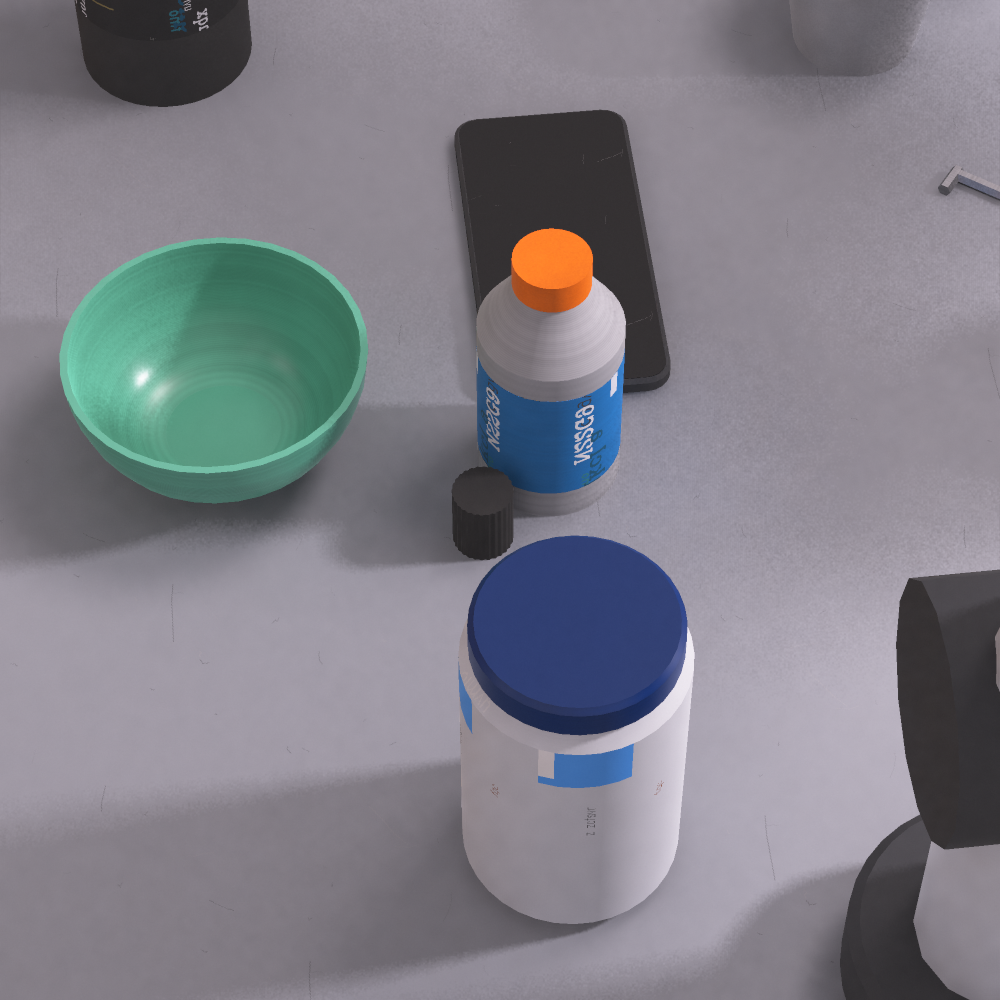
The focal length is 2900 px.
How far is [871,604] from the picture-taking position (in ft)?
3.681

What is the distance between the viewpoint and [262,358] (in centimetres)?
118.6

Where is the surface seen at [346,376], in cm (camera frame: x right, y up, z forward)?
(-6.1, 4.9, 115.5)

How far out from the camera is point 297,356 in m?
1.180

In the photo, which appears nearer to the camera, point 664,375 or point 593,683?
point 593,683

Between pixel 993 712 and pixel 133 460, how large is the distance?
391 millimetres

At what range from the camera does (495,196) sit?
1.242 meters

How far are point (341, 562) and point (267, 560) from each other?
0.095 ft

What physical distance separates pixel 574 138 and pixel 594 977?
0.404 metres

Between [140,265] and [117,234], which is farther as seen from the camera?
[117,234]

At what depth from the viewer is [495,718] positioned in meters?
0.948

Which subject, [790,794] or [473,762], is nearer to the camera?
[473,762]

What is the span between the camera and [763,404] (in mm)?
1183

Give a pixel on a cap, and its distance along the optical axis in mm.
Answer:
(483, 513), 1113 mm

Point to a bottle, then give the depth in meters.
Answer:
(551,377), 1.081 meters

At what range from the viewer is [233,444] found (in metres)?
1.165

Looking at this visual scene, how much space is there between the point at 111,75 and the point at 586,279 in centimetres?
31.3

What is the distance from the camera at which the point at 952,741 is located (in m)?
0.847

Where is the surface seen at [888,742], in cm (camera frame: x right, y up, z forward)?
(14.5, -9.1, 108.4)
